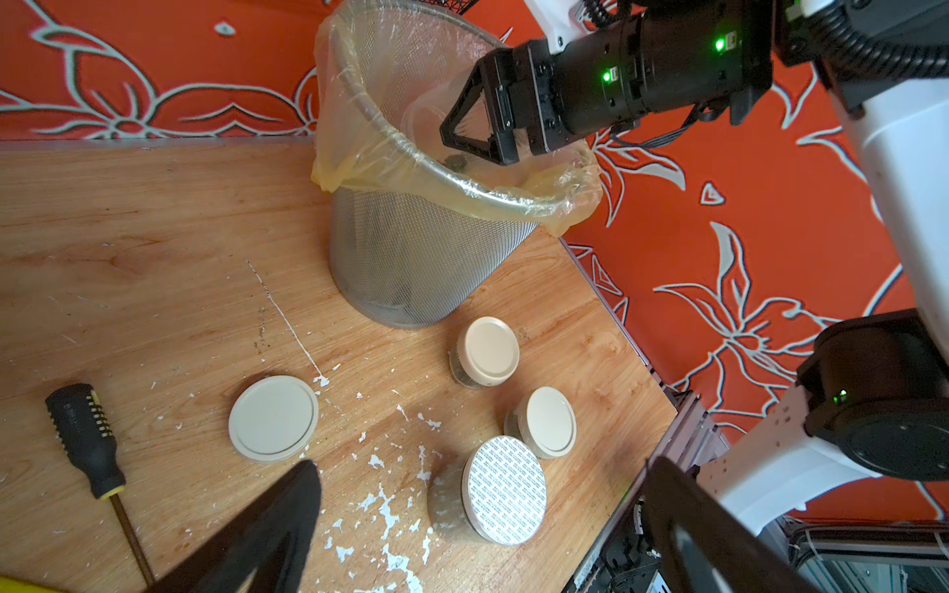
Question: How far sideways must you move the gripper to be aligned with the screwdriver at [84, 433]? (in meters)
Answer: left 0.323

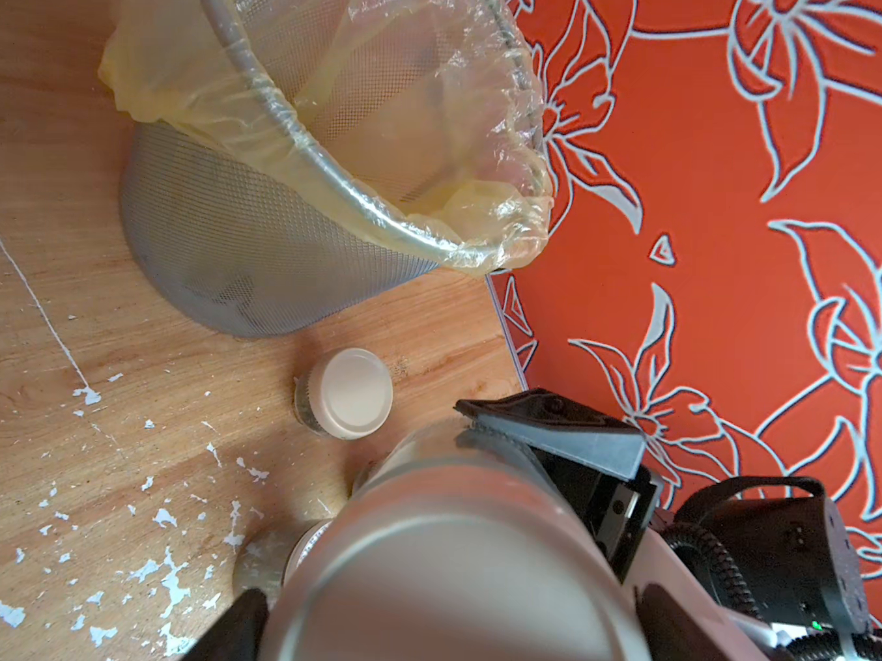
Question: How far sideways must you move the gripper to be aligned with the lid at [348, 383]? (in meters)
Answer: left 0.095

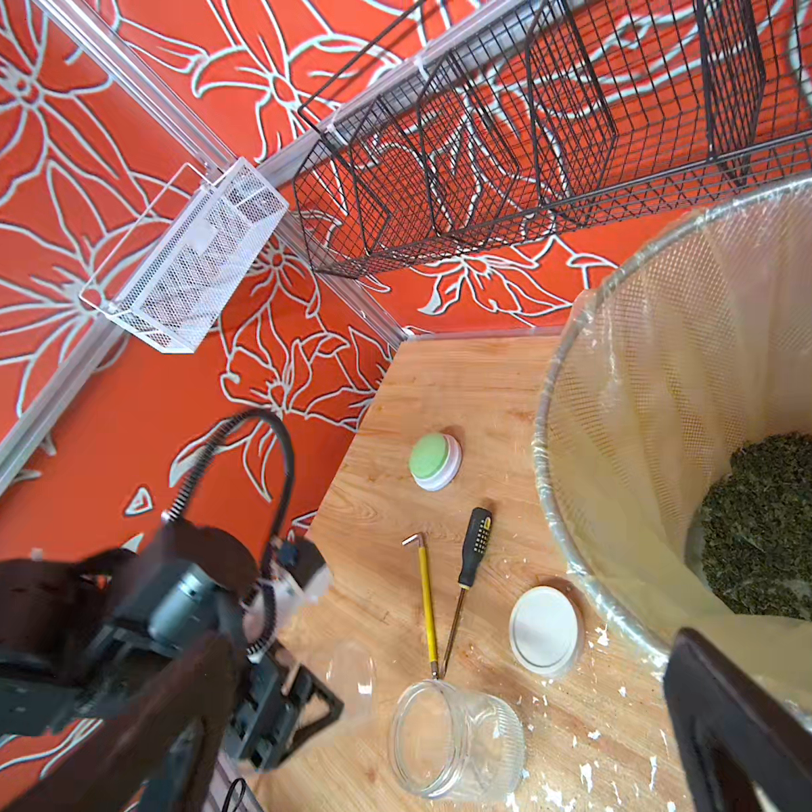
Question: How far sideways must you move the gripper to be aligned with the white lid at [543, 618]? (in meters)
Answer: right 0.096

